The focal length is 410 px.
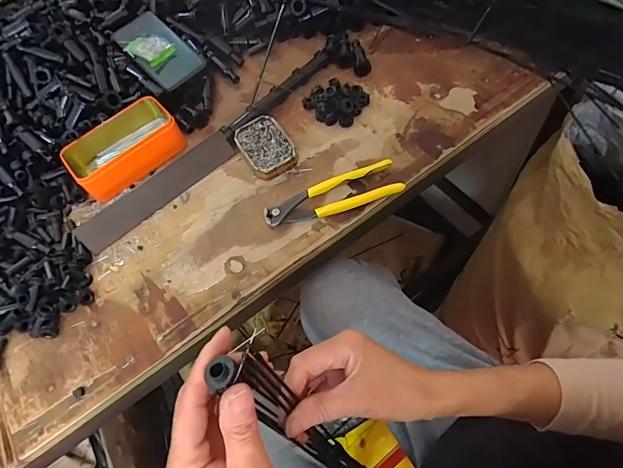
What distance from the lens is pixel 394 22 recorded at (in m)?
0.60

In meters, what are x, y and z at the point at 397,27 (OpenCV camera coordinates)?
(0.127, -0.306, 0.602)

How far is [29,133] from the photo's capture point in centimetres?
55.2

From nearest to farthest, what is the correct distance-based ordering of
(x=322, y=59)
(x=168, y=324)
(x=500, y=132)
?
(x=168, y=324) → (x=322, y=59) → (x=500, y=132)

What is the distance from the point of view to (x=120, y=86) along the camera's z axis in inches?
23.19

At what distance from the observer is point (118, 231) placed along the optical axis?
1.659ft

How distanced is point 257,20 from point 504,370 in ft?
1.88

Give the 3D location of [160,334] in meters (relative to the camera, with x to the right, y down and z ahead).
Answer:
(-0.163, 0.108, 0.439)

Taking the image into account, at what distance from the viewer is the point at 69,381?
42.8 cm

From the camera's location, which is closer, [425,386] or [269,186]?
[425,386]

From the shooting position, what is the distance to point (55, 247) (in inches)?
19.68

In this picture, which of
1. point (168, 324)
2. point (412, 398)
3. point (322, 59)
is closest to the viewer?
point (412, 398)

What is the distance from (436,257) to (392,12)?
731mm

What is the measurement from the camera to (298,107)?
1.865 feet

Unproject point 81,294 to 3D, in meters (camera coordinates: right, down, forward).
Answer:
(-0.262, 0.069, 0.463)

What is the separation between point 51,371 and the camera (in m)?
0.43

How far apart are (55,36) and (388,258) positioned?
909 mm

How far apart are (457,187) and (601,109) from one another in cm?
52.4

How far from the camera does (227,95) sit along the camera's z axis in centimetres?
59.7

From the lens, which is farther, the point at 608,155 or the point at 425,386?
the point at 608,155

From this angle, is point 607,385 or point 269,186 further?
point 269,186

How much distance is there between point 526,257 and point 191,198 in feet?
1.66

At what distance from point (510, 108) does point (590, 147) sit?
8.52 inches
